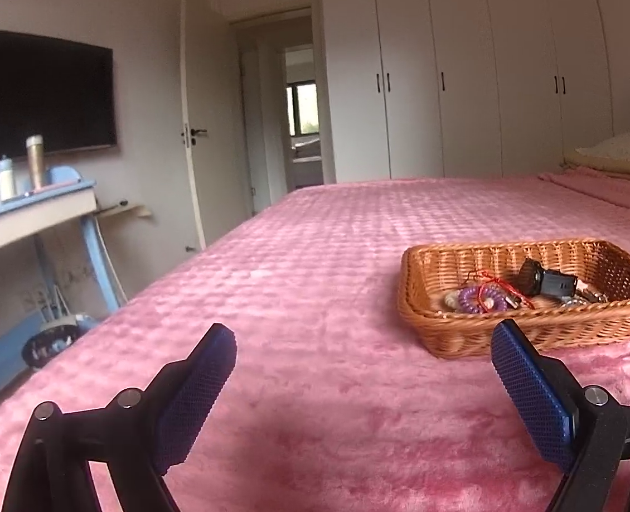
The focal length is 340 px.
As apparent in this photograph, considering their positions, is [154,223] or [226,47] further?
[226,47]

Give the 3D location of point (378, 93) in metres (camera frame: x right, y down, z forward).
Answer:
(0.388, -1.040, 1.999)

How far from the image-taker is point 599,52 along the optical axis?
4.900 ft

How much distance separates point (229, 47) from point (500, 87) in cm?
229.7

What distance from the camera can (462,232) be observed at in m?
0.644

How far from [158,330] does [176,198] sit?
6.413 ft

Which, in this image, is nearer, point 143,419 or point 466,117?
point 143,419

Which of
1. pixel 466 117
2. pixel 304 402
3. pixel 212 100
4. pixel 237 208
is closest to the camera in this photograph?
pixel 304 402

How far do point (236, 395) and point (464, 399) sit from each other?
0.634 feet

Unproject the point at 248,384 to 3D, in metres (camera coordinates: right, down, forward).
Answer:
(-0.064, 0.118, 0.297)

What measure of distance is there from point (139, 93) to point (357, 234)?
1.806 meters

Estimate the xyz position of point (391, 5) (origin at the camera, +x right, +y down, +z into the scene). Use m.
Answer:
(0.444, -1.644, 1.777)

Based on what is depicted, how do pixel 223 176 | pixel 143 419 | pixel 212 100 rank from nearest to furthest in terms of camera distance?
pixel 143 419 < pixel 212 100 < pixel 223 176

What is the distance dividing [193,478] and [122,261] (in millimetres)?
1812

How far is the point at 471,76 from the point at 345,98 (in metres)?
0.851

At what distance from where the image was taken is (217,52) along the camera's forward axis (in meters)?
2.424

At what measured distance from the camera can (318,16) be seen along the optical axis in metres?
2.277

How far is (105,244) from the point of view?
1588mm

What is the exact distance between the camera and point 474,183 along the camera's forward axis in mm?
1227

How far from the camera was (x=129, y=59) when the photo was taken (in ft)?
5.182

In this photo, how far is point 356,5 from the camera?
5.985ft

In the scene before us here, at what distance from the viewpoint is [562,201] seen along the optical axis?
833 millimetres

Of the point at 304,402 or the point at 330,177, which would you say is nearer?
the point at 304,402
